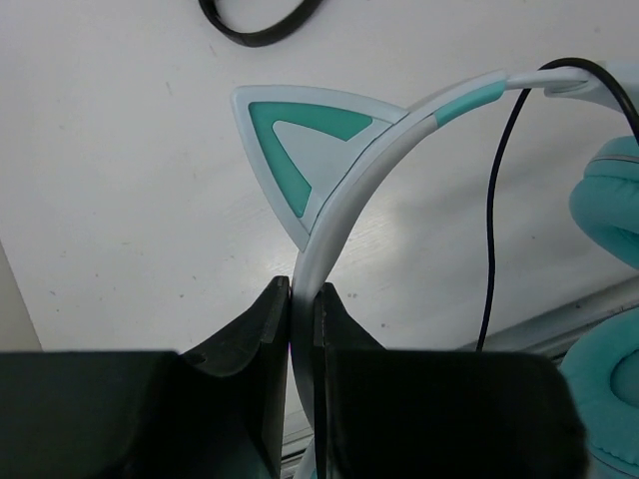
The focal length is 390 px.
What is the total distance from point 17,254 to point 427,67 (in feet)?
1.732

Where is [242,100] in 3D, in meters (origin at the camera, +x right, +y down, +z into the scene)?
(-0.021, -0.039, 0.108)

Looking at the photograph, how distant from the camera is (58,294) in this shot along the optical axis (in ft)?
1.550

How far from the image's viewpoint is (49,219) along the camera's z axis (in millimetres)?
475

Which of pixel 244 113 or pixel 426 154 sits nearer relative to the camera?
pixel 244 113

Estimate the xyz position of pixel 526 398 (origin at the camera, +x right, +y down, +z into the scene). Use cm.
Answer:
(1.7, 1.3, 3.2)

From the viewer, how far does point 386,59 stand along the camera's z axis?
0.366 meters

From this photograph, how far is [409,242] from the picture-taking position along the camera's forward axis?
36.3cm

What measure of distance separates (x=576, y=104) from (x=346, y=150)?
1.022ft

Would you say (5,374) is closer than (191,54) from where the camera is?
Yes

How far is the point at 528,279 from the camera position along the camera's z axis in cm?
33.7

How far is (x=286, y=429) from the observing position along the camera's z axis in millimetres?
406

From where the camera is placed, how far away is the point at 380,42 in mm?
367

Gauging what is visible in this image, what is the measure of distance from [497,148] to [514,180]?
0.104 feet

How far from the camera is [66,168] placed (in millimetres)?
467

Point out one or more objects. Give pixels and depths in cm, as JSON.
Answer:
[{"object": "headphones", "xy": [346, 196], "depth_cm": 11.1}]

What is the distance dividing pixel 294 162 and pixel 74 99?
47.8cm
